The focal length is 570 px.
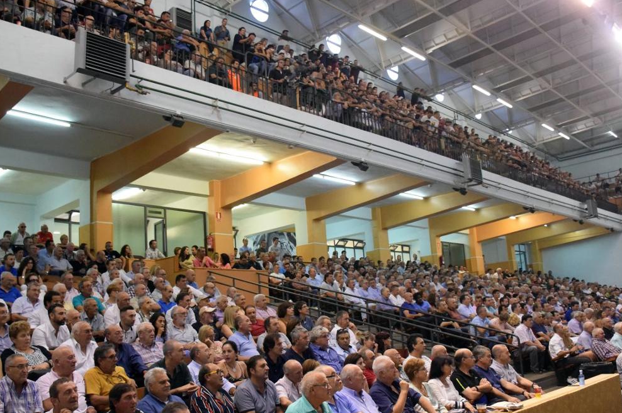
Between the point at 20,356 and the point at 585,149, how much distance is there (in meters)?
30.7

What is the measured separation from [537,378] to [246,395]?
238 inches

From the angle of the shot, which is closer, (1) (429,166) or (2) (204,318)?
(2) (204,318)

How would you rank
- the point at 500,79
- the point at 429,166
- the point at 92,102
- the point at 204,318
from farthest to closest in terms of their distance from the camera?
the point at 500,79, the point at 429,166, the point at 92,102, the point at 204,318

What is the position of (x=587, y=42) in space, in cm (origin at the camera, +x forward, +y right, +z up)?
(1942, 927, 550)

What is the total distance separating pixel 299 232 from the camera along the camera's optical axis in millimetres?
17578

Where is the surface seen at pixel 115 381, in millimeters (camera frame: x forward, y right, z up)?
(4493, -1545, -1389)

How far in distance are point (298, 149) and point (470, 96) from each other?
44.5 feet

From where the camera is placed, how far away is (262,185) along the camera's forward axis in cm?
1327

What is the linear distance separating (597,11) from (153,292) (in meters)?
15.7

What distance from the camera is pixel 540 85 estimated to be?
2202 centimetres

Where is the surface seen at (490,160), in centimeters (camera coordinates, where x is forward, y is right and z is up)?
(1836, 573, 146)

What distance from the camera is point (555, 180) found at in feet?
72.5

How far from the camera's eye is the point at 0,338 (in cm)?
500

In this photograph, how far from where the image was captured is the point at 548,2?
17101 millimetres

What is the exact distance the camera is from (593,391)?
20.1 feet

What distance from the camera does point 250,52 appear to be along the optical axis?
37.6 feet

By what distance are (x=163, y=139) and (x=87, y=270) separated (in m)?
2.81

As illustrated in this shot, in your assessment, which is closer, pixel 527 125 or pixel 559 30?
pixel 559 30

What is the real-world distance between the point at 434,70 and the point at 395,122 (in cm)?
765

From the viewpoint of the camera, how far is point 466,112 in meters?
23.8

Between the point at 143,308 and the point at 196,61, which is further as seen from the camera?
the point at 196,61

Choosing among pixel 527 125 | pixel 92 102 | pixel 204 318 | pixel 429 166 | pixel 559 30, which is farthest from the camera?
pixel 527 125
